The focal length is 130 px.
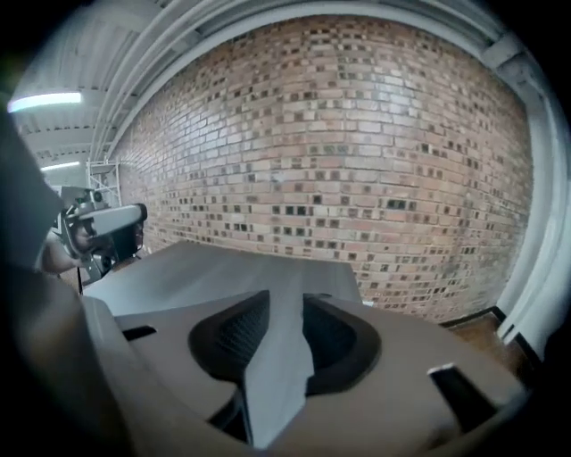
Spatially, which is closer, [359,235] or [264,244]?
[359,235]

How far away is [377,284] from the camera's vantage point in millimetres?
695

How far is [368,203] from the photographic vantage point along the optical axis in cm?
59.8

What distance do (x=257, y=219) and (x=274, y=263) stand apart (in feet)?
0.95

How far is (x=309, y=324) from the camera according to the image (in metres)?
0.09

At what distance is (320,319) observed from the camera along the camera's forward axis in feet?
0.26

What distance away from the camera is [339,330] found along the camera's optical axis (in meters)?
0.06

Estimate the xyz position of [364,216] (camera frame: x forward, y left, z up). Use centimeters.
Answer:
(62.2, -40.1, 4.7)

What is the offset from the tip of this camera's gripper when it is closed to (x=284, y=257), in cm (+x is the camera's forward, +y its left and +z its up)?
(60.9, -0.3, -11.9)

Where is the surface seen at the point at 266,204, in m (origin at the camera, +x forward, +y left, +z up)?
(0.752, 0.105, 0.119)

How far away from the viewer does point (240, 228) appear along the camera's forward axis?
85.2 cm

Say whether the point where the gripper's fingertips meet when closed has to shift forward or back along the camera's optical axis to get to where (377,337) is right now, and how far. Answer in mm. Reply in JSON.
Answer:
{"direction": "back", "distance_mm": 64}

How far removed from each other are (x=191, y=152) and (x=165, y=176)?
17.70 inches

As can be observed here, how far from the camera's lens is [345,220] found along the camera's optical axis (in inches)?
25.75

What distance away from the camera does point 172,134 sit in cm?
81.8

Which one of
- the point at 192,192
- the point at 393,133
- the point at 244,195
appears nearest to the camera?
the point at 393,133

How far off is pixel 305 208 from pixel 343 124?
1.511 ft

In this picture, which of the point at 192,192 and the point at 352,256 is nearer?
the point at 352,256

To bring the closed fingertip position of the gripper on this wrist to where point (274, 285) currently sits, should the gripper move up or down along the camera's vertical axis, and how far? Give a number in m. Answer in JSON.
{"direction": "down", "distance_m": 0.182}

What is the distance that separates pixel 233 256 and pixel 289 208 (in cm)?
41.2

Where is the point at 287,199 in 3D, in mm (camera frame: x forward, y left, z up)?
(710, -15, 140)

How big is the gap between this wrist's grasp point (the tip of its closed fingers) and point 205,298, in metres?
0.47

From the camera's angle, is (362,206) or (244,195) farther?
(244,195)

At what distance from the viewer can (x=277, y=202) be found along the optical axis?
730 millimetres

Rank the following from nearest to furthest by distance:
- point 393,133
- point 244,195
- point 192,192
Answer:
point 393,133, point 244,195, point 192,192

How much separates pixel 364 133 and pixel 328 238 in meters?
0.56

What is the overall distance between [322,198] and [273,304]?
0.52m
